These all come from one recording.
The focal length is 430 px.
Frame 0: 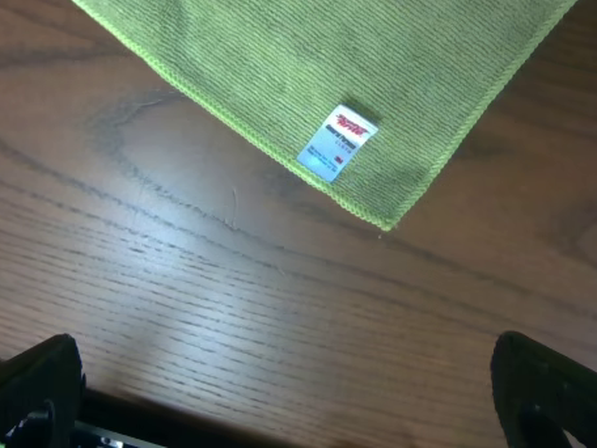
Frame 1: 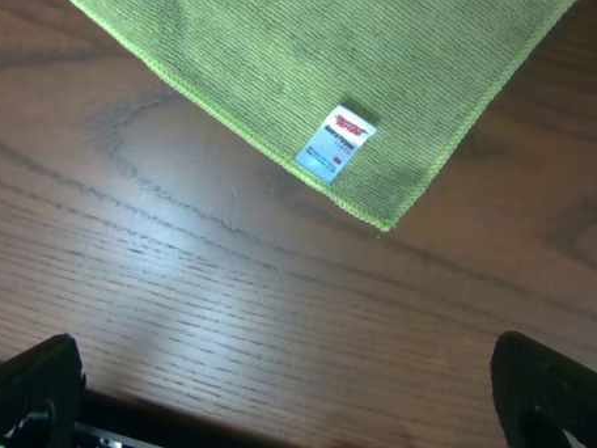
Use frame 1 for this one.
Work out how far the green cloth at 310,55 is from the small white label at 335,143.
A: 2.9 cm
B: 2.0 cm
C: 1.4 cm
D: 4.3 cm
D: 4.3 cm

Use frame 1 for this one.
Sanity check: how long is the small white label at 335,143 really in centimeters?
3.5 cm

